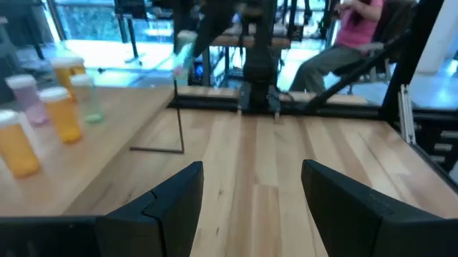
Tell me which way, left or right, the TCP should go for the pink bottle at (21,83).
Hmm, left.

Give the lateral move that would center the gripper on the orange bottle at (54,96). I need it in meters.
Approximately 0.199 meters left.

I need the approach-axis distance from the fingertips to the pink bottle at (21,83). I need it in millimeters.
It's 190 millimeters.

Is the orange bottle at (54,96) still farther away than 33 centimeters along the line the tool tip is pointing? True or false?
False.

